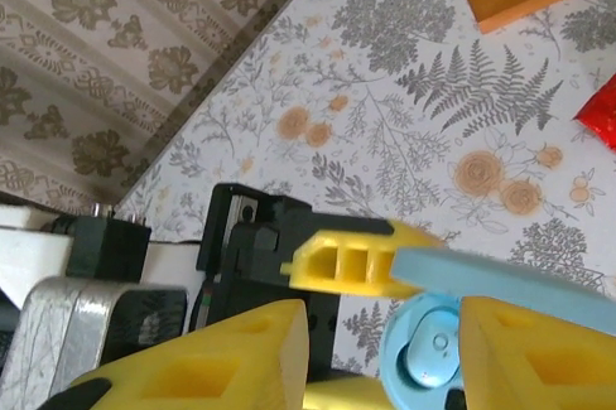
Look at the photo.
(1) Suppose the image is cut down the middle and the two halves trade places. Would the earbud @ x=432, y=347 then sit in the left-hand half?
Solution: Yes
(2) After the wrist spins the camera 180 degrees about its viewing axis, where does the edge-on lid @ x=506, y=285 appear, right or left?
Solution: Left
